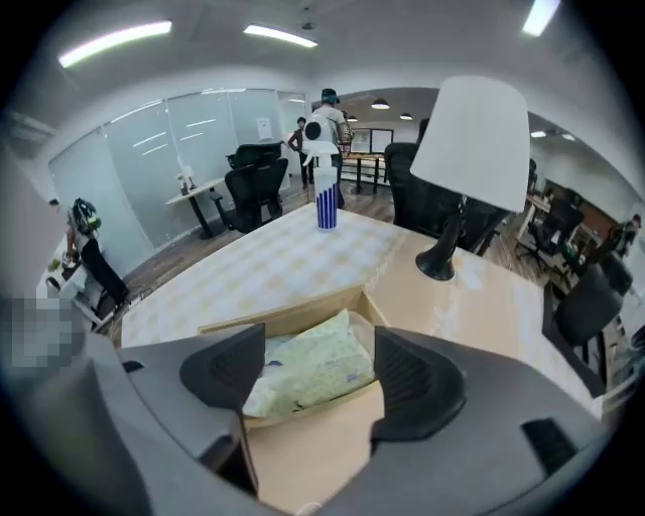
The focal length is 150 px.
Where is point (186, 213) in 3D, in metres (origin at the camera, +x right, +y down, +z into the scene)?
(-2.419, -0.753, 2.201)

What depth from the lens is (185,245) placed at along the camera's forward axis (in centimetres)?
205.9

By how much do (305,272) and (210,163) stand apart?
3159 millimetres

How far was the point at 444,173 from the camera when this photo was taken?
0.161 metres

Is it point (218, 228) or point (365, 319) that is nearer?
point (365, 319)

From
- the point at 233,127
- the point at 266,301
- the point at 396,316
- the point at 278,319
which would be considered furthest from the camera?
the point at 233,127

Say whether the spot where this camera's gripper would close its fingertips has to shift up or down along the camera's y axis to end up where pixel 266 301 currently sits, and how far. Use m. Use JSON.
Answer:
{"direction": "down", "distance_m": 0.039}

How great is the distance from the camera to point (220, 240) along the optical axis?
2.043 m

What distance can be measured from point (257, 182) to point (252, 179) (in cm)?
5.5

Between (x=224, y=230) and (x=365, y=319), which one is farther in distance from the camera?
(x=224, y=230)

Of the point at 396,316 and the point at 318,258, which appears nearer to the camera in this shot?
the point at 396,316

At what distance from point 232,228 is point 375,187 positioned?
107.66 inches

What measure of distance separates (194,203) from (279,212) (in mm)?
1578

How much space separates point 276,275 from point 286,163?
1.122m

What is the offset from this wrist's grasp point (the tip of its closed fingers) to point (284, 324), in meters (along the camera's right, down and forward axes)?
(-0.040, 0.039, 0.082)

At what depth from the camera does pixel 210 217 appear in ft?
8.556

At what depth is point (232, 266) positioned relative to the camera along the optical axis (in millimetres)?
371

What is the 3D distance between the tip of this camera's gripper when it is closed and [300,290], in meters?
0.196

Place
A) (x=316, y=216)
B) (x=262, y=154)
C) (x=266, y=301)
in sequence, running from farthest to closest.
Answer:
(x=262, y=154) > (x=316, y=216) > (x=266, y=301)

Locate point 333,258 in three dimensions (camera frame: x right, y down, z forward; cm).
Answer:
(3.1, 1.0, 36.7)

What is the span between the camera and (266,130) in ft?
8.691

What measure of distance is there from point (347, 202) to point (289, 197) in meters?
1.289

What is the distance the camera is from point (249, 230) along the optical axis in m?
1.327

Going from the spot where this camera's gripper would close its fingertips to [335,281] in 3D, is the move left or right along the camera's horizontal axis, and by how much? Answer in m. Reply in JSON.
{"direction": "right", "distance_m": 0.038}

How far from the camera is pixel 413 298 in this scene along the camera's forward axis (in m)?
0.259

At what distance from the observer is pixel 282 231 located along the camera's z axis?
1.603 ft

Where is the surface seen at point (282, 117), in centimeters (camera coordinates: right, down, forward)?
(-85.5, -313.8, 273.8)
